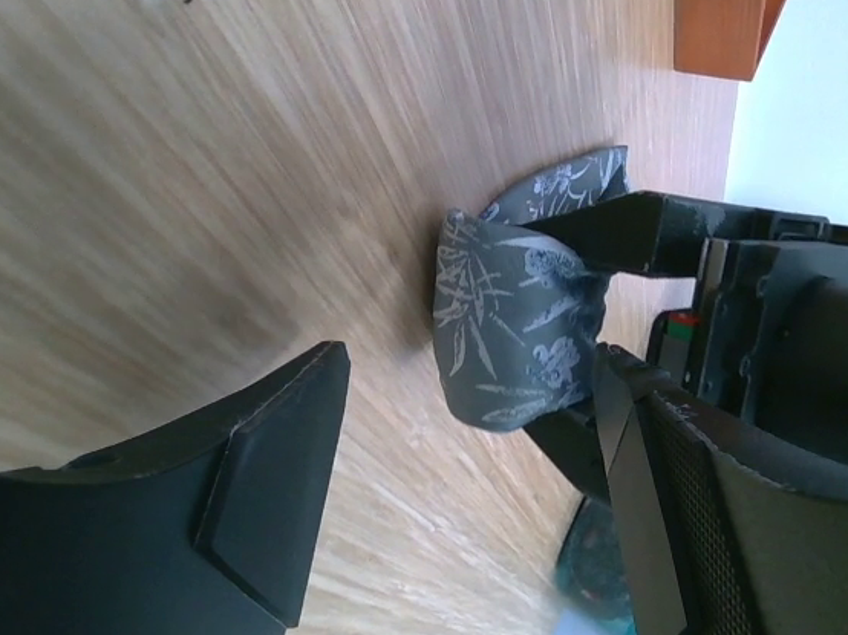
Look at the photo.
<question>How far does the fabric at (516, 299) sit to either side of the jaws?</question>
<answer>Right 1.4 centimetres</answer>
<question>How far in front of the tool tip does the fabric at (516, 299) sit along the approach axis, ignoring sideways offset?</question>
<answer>About 1.9 centimetres</answer>
